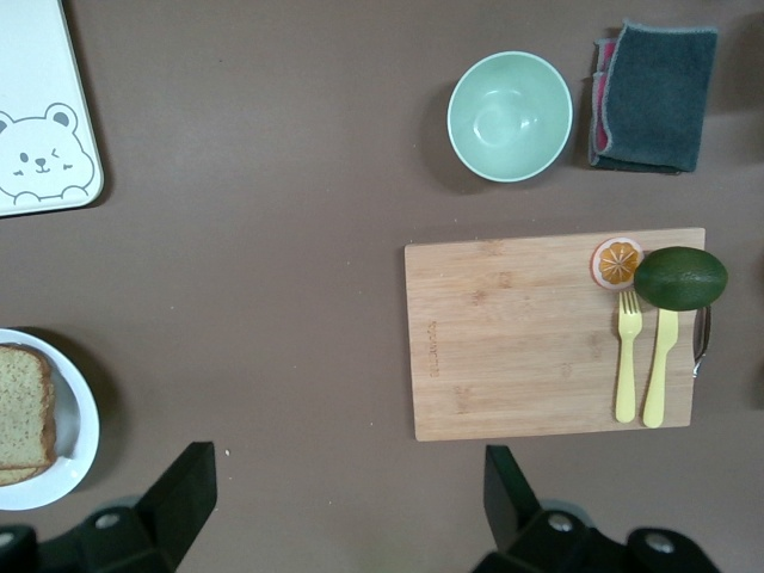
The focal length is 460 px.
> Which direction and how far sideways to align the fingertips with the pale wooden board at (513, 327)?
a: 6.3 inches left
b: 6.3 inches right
b
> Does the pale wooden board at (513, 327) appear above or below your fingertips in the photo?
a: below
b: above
b
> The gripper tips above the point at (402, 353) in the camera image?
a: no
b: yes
a
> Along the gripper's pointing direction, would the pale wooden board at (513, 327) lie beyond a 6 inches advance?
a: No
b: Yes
b
